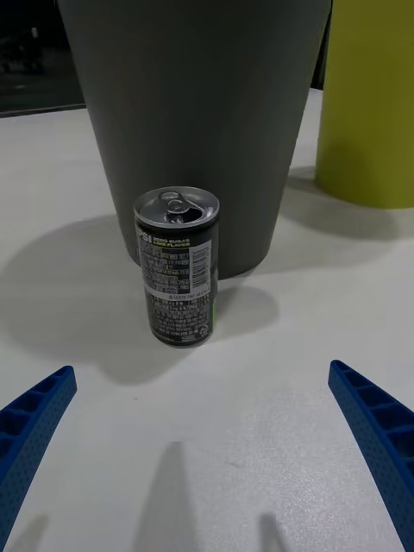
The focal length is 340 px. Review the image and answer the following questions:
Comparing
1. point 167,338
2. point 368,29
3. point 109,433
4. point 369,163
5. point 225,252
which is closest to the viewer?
point 109,433

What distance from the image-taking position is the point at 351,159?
0.413m

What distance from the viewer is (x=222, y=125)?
0.221 metres

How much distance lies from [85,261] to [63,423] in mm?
171

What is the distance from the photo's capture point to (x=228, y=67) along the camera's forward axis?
0.198m

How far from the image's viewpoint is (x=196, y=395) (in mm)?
222

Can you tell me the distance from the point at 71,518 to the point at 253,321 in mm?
173

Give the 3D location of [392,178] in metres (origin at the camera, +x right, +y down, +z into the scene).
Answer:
(0.223, -0.119, 0.402)

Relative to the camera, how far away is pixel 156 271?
0.211m

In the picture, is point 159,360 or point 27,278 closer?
point 159,360

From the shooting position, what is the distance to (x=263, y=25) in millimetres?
187

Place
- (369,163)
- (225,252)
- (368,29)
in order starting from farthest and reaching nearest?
(369,163)
(368,29)
(225,252)

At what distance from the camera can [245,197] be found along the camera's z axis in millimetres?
266

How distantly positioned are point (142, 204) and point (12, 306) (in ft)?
0.533

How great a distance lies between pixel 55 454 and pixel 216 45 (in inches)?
9.83

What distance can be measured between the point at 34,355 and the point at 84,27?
218mm

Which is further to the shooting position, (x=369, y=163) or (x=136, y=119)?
(x=369, y=163)

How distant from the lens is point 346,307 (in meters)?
0.287

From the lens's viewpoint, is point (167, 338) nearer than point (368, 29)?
Yes

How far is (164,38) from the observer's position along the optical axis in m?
0.186

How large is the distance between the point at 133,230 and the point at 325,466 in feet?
0.754

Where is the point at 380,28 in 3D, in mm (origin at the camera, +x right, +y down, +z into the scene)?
(169, -241, 325)

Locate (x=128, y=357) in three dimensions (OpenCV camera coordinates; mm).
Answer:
(-56, 58, 246)
